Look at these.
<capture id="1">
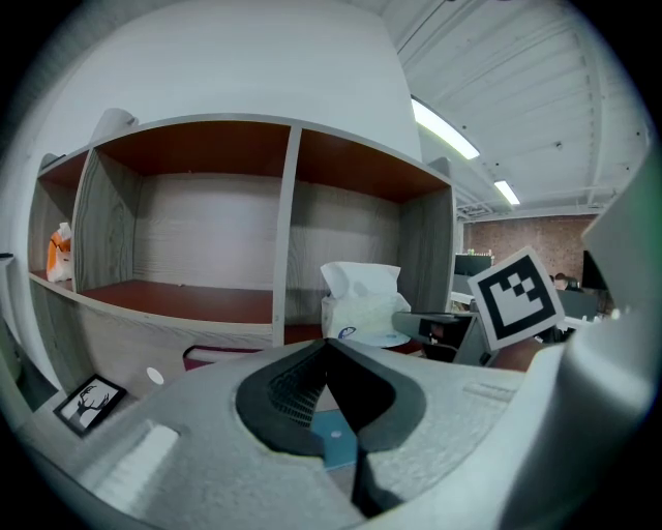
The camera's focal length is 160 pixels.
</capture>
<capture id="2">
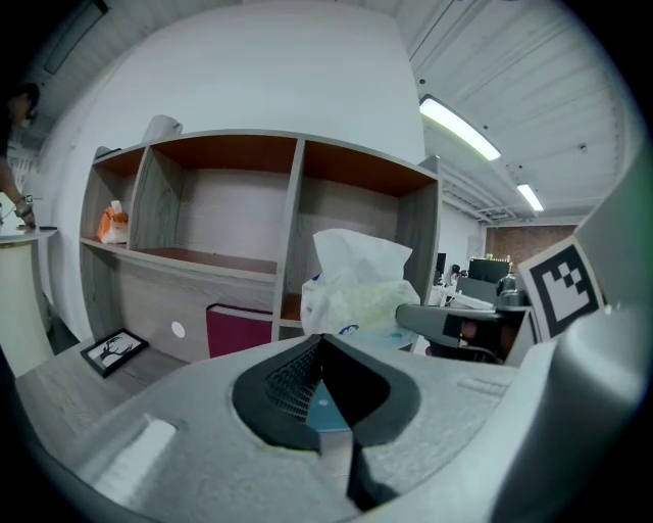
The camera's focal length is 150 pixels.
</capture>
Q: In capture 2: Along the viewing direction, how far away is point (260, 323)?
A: About 295 mm
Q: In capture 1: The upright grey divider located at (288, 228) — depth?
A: About 136 mm
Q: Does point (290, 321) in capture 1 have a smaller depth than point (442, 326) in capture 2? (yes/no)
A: No
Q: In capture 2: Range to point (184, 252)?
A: About 250 mm
